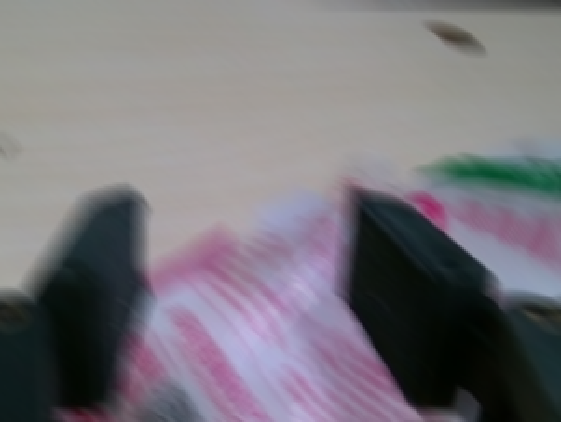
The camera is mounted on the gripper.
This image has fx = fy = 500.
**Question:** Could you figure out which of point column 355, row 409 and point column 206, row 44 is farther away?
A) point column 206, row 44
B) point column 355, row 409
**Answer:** A

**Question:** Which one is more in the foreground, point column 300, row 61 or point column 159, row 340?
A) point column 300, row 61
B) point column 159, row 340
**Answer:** B

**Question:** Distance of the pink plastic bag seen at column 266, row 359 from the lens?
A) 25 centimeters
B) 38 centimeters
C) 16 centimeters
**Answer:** C

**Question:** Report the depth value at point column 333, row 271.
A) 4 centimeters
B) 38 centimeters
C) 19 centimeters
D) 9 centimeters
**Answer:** C

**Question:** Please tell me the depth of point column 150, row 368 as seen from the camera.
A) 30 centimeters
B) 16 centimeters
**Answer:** B

